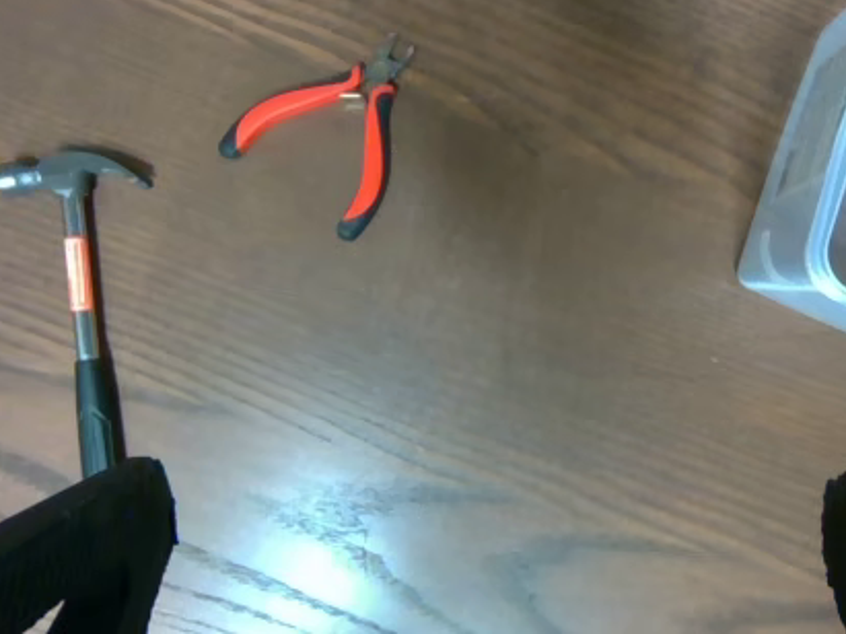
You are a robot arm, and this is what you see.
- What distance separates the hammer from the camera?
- about 324 mm
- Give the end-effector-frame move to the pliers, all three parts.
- 68 mm to the left, then 5 mm up, then 287 mm forward
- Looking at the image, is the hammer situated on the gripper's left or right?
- left
